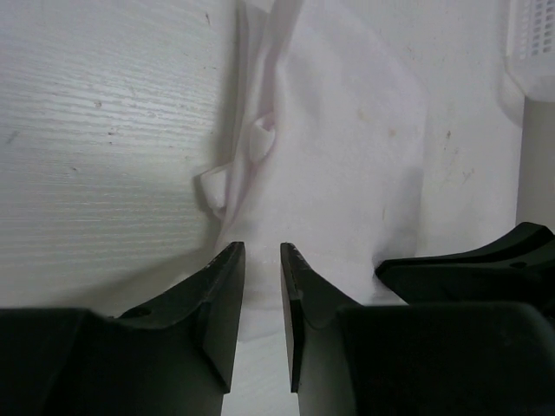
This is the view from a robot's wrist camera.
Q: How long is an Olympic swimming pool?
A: An Olympic swimming pool is 50 metres long.
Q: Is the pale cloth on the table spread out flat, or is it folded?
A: Folded, with some creases
Q: Which of the spot at pixel x=188, y=243 and the spot at pixel x=358, y=99 is the camera farther from?
A: the spot at pixel x=358, y=99
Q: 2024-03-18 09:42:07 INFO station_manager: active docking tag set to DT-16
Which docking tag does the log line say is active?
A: The active docking tag is DT-16.
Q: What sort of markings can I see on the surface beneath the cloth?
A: The surface has fine wood-grain lines with a few small dark spots.
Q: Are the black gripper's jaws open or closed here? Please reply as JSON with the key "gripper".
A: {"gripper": "open"}
